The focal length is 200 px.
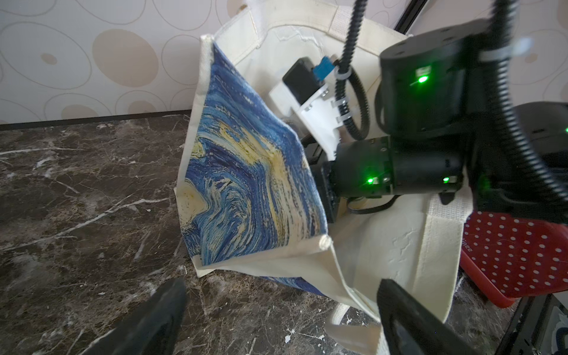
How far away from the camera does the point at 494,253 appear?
0.406 m

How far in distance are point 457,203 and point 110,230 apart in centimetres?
45.9

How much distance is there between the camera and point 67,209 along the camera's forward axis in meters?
0.311

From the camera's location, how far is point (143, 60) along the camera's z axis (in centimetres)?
40.8

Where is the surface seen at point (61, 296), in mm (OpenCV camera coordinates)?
(-285, 145, 256)

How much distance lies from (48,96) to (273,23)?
0.450 meters

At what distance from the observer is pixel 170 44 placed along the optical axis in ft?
1.346

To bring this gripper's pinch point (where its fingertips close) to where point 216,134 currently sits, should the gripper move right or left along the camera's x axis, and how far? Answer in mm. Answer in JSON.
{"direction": "left", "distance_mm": 63}

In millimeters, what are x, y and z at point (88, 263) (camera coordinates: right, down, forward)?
(-275, 115, 283)

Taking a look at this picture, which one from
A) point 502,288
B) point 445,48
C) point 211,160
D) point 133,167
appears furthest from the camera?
point 502,288

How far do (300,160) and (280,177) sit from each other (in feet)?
0.083

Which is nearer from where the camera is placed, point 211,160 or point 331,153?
point 331,153

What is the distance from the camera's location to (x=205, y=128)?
195 mm

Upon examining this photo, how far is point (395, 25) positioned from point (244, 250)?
0.815 meters

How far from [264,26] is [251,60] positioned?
1.62 inches

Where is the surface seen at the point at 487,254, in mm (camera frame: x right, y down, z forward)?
(433, 153, 417)

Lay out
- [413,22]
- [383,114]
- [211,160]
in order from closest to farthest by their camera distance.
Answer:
1. [383,114]
2. [211,160]
3. [413,22]

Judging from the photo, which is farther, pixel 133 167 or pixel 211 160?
pixel 133 167

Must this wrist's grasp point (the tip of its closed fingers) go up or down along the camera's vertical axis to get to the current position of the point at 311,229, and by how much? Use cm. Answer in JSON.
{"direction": "up", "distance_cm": 2.0}

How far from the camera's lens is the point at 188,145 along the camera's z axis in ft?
0.731

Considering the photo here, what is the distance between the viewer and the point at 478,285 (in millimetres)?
437

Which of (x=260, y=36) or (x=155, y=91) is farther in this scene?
(x=155, y=91)

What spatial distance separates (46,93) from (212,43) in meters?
0.468

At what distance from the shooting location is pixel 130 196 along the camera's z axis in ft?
1.140

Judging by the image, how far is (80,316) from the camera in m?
0.251

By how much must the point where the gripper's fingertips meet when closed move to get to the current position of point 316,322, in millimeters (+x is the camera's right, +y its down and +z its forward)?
(58, 172, 228)

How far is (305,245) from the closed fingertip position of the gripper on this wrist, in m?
0.033
